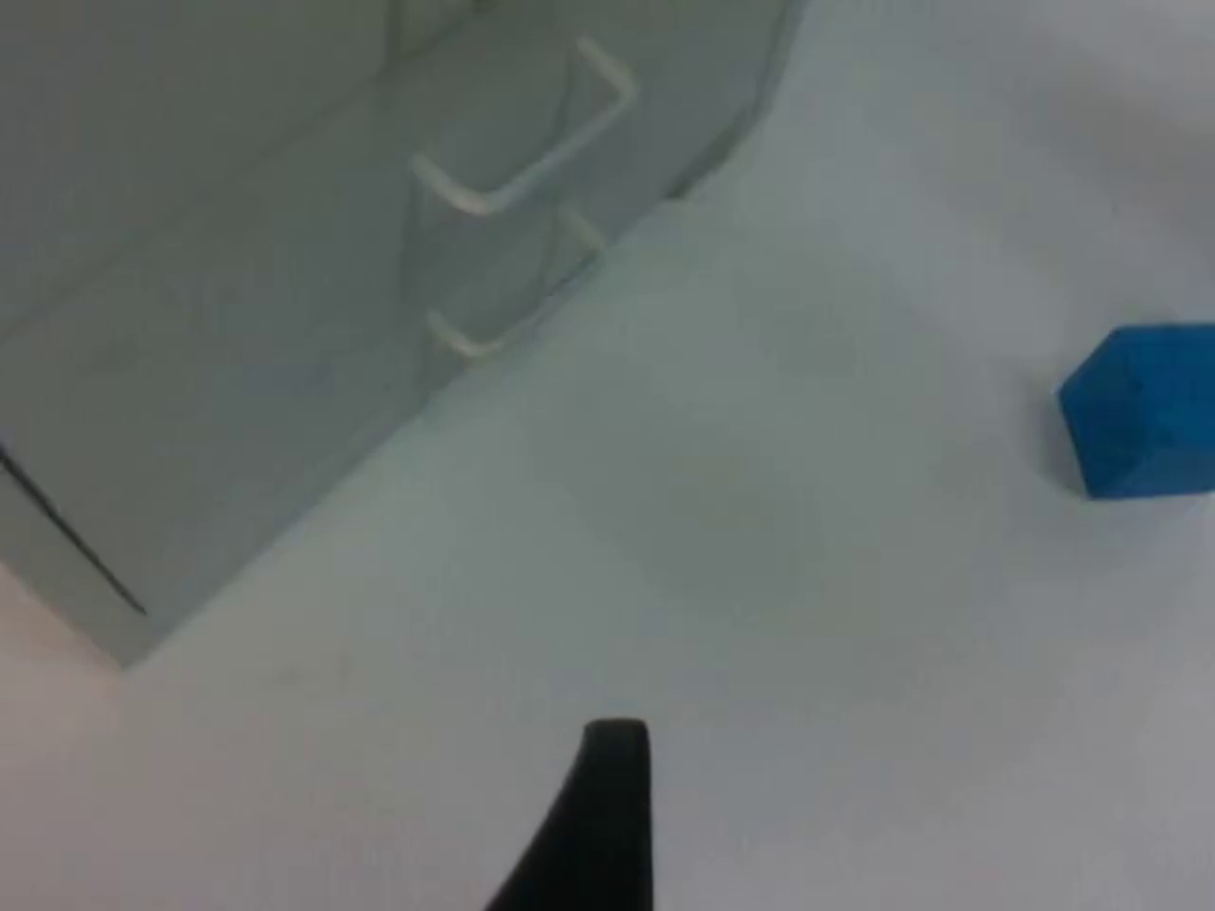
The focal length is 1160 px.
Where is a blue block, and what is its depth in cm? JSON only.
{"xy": [1136, 403], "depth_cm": 39.6}
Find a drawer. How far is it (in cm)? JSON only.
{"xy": [137, 103], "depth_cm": 22.9}
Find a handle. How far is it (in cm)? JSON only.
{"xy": [479, 204], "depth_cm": 33.4}
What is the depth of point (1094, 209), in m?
0.477
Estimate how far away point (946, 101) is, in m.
0.497
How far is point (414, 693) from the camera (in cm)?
37.8
